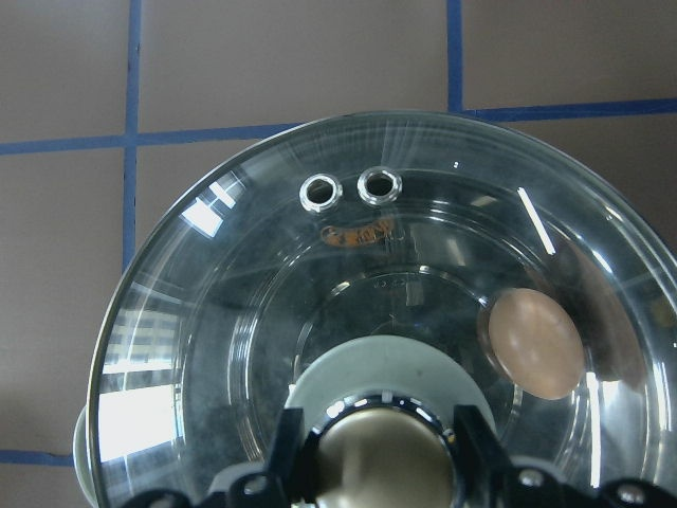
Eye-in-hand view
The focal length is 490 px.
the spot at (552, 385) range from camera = 232 mm
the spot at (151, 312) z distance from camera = 215 mm
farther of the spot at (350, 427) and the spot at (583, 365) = the spot at (583, 365)
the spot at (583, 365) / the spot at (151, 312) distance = 200 mm
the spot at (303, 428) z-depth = 147 mm
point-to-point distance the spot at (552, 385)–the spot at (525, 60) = 223 mm
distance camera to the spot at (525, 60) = 337 mm
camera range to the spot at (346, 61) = 355 mm
